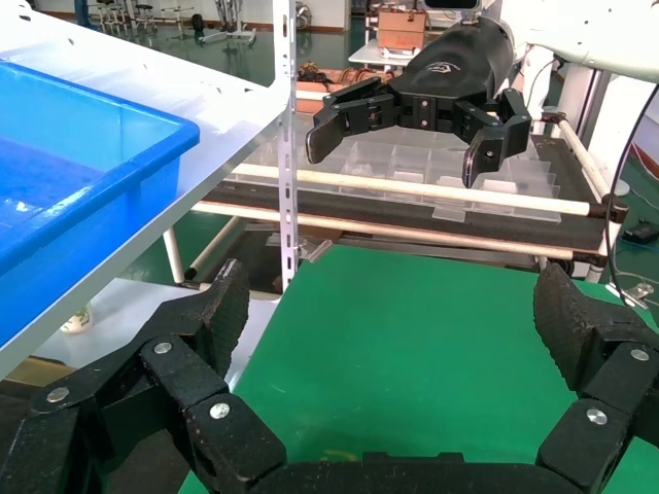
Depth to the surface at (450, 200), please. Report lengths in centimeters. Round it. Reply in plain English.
I'd say 102 cm.
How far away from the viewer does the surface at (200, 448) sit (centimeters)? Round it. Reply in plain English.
Approximately 8 cm.
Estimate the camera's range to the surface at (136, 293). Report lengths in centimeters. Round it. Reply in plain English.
About 87 cm from the camera.
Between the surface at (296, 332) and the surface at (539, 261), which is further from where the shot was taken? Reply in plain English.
The farther one is the surface at (539, 261).
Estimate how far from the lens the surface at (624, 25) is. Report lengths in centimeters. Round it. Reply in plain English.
Its depth is about 46 cm.
